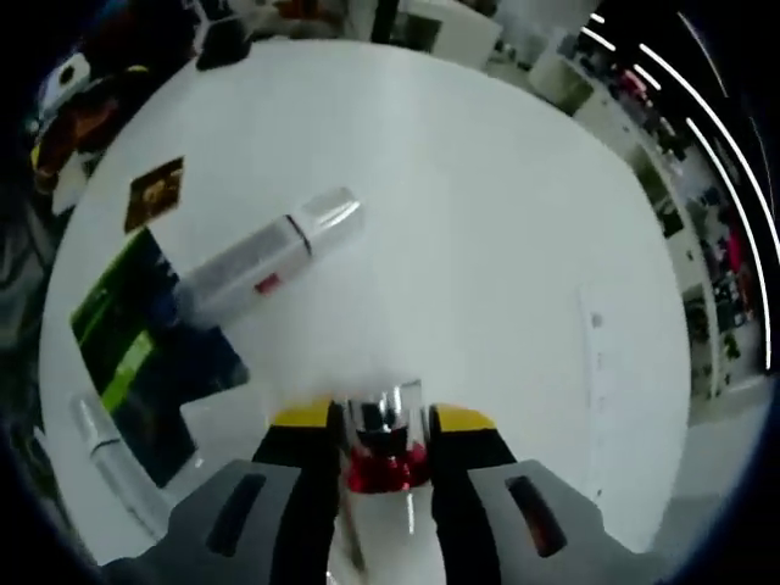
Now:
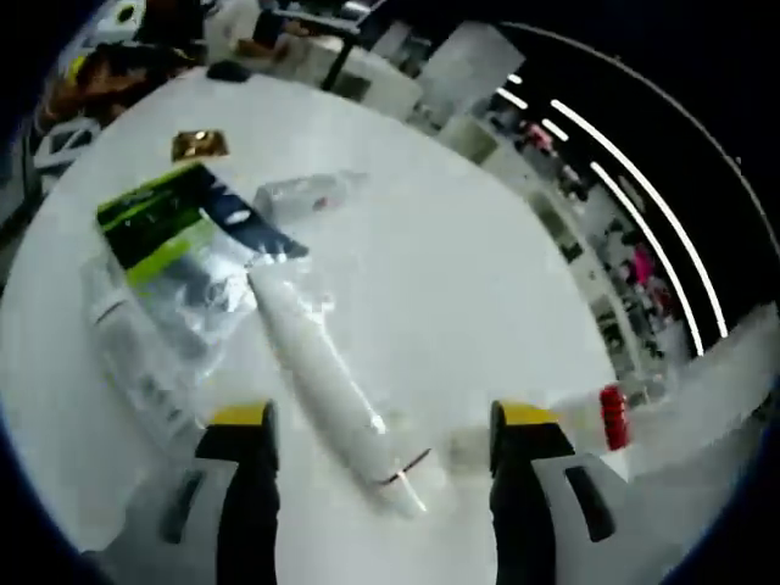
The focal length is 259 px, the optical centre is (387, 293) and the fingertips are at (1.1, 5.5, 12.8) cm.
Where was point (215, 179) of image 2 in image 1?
[160, 252]
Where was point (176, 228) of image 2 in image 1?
[123, 343]
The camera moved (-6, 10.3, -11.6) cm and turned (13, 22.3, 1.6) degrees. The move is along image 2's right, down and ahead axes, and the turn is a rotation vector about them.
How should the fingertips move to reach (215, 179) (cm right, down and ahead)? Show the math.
Same point in image 1: (160, 252)
Lens distortion: too large to triangulate
Depth ≈ 18.2 cm
Right of the camera ≈ -15.9 cm
Down from the camera ≈ -10.5 cm
Offset = (right, down, depth) - fingertips = (-15.9, -10.5, 18.2) - (1.1, 5.5, 12.8) = (-17.0, -16.0, 5.4) cm
Would the fingertips close on that exact spot? no
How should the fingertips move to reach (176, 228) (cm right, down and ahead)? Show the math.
Same point in image 1: (123, 343)
Lens distortion: too large to triangulate
Depth ≈ 13.6 cm
Right of the camera ≈ -15.3 cm
Down from the camera ≈ -4.7 cm
Offset = (right, down, depth) - fingertips = (-15.3, -4.7, 13.6) - (1.1, 5.5, 12.8) = (-16.4, -10.2, 0.8) cm
Would the fingertips close on that exact spot? no
